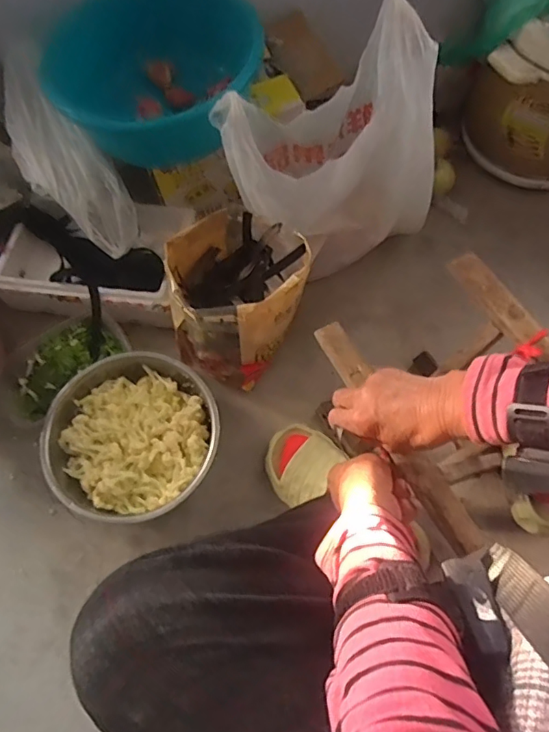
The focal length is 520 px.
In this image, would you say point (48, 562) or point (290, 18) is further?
point (290, 18)

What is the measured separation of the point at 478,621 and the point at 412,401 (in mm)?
181

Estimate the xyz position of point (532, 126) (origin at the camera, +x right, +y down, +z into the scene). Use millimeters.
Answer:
(423, -392, 856)

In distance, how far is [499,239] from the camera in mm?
925

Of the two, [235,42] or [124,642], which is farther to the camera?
[235,42]

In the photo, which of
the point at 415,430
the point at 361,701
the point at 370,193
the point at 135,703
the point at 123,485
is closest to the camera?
the point at 361,701

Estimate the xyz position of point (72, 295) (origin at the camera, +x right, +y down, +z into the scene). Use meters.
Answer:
(-0.325, -0.113, 0.843)

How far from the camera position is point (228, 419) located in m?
0.820

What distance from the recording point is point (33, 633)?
711mm

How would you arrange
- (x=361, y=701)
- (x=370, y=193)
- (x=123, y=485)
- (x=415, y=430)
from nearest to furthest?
1. (x=361, y=701)
2. (x=415, y=430)
3. (x=123, y=485)
4. (x=370, y=193)

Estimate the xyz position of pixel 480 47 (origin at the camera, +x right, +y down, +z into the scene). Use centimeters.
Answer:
(32.9, -50.8, 83.4)

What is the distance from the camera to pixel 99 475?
726 mm

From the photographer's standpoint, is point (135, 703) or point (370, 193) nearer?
point (135, 703)

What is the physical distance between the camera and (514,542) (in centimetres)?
72.7

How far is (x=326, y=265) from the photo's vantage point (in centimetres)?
87.9

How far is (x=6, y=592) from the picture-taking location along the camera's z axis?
73.3 centimetres

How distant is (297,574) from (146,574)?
4.57 inches

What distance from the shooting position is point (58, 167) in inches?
30.67

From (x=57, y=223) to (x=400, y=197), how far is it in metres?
0.582

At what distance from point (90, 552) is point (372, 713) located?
0.570 meters

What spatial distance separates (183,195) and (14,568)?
64.2cm

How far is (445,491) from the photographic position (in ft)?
1.660

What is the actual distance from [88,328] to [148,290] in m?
0.115
